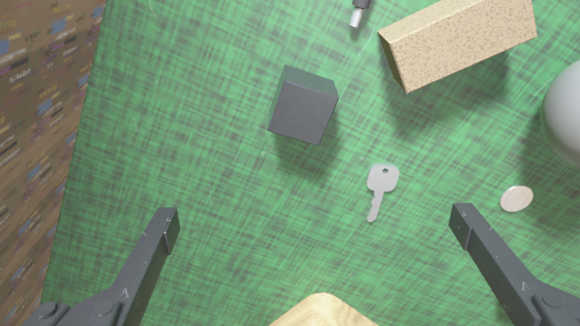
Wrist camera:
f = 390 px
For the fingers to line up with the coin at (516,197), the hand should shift 15 centimetres to the right.
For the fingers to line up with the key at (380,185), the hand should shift 5 centimetres to the right.
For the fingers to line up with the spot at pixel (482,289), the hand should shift 15 centimetres to the right.
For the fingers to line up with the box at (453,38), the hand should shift 7 centimetres to the right.
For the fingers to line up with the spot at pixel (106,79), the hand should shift 12 centimetres to the left.
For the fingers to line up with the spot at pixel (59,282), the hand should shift 19 centimetres to the left.
